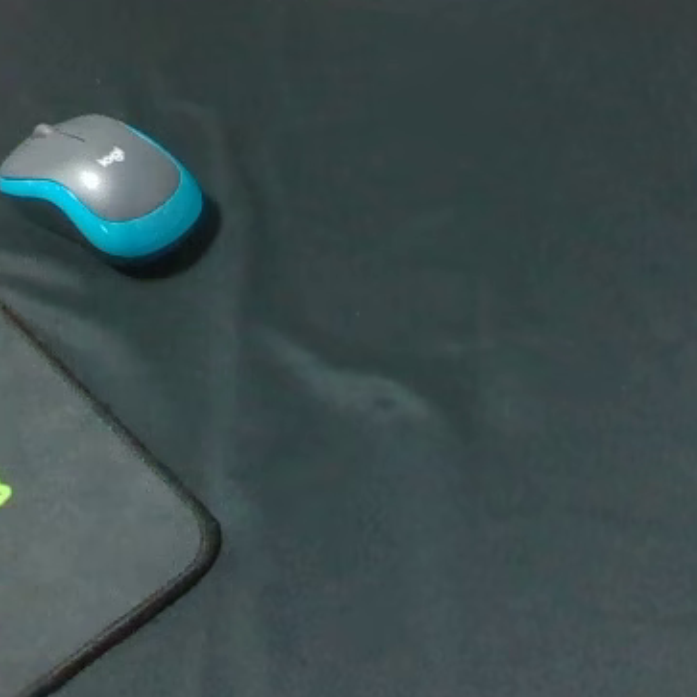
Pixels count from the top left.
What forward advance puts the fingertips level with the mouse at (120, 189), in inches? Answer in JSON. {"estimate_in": 14.1}
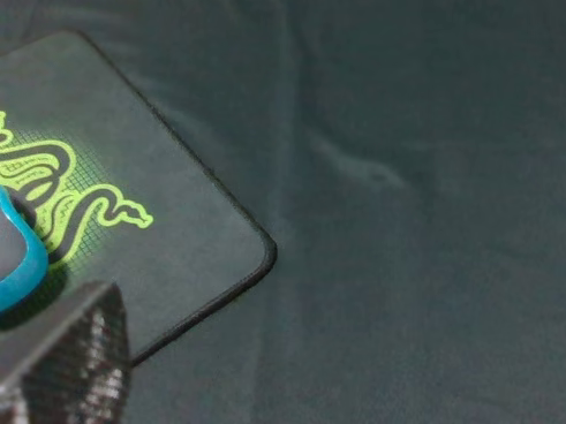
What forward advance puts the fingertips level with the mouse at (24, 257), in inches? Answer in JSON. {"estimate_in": 8.9}
